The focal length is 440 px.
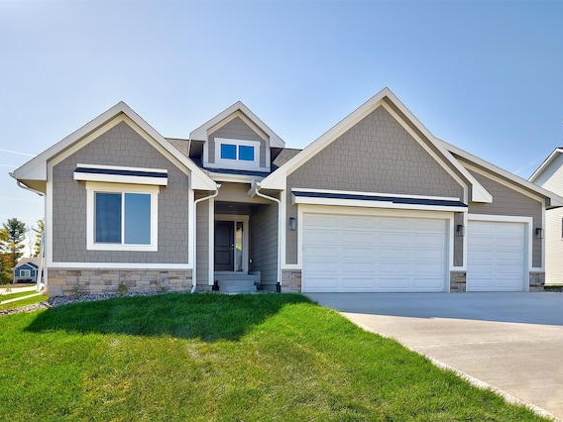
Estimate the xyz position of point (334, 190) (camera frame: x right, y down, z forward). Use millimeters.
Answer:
(1539, -590, 12593)

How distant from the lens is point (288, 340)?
652 centimetres

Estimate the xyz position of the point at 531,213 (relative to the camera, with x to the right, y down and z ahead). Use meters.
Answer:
(8.39, 0.08, 14.42)

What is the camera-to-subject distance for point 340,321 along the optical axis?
739cm

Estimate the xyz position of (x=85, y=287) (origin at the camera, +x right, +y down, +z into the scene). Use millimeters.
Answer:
(-4878, 1915, 10982)

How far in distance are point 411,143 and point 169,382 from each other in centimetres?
1059

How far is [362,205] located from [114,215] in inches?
264

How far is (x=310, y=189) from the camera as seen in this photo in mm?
12429

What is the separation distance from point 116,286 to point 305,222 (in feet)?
17.3

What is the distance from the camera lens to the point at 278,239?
1232cm

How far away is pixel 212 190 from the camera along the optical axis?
1198 cm

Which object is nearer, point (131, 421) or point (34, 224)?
point (131, 421)

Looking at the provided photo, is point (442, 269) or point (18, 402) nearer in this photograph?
point (18, 402)

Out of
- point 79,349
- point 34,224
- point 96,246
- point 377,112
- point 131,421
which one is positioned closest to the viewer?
point 131,421

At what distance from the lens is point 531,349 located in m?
6.12

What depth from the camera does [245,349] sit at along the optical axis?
623 cm

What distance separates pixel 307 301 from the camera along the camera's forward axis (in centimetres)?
961

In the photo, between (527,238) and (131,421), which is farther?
(527,238)

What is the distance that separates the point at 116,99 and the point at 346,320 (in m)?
8.44

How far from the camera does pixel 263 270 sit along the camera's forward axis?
14455 mm

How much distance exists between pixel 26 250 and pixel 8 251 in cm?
907

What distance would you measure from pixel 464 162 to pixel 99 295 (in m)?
11.8

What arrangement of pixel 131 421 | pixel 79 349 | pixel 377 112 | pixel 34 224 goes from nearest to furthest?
1. pixel 131 421
2. pixel 79 349
3. pixel 377 112
4. pixel 34 224
